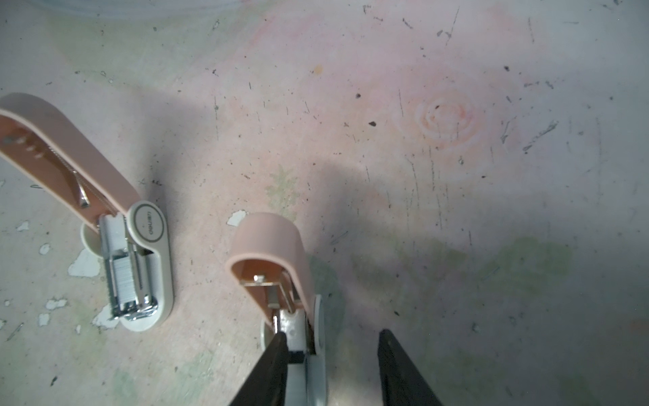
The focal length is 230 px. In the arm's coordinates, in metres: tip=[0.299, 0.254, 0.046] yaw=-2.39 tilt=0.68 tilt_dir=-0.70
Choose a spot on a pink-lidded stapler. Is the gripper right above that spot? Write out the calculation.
Pink-lidded stapler: pixel (271, 246)
Where the gripper would land: (333, 322)
Gap right in the picture ≈ -0.013 m
Gap up in the picture ≈ 0.035 m
Picture right, in the arm's axes = (cos(yaw), sin(yaw)) = (cos(-2.39), sin(-2.39)) = (-0.731, -0.683)
Picture up, in the arm's axes = (-sin(yaw), cos(yaw)) = (0.683, -0.731)
Move = gap right × picture right + gap up × picture up = -0.013 × (-0.731, -0.683) + 0.035 × (0.683, -0.731) = (0.033, -0.017) m
New position = tip + move = (0.299, 0.254) + (0.033, -0.017) = (0.332, 0.237) m
Distance to move = √(0.033² + (-0.017)²) = 0.037 m
Lined up (within 0.02 m)? 0.037 ≥ 0.02, so no
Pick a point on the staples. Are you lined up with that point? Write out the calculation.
Staples: pixel (122, 278)
Where the gripper would land: (333, 322)
Gap right in the picture ≈ -0.112 m
Gap up in the picture ≈ 0.024 m
Picture right, in the arm's axes = (cos(yaw), sin(yaw)) = (cos(-2.39), sin(-2.39)) = (-0.731, -0.683)
Picture up, in the arm's axes = (-sin(yaw), cos(yaw)) = (0.683, -0.731)
Move = gap right × picture right + gap up × picture up = -0.112 × (-0.731, -0.683) + 0.024 × (0.683, -0.731) = (0.098, 0.059) m
New position = tip + move = (0.299, 0.254) + (0.098, 0.059) = (0.397, 0.313) m
Distance to move = √(0.098² + 0.059²) = 0.114 m
Lined up (within 0.02 m)? 0.114 ≥ 0.02, so no
